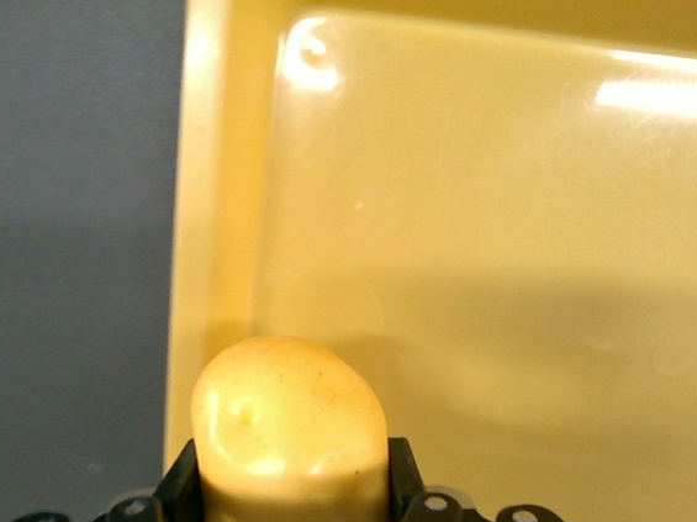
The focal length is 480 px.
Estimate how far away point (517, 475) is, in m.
0.21
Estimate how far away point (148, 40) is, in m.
0.18
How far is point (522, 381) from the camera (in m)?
0.20
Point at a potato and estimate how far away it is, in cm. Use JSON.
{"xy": [286, 451], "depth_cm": 12.5}
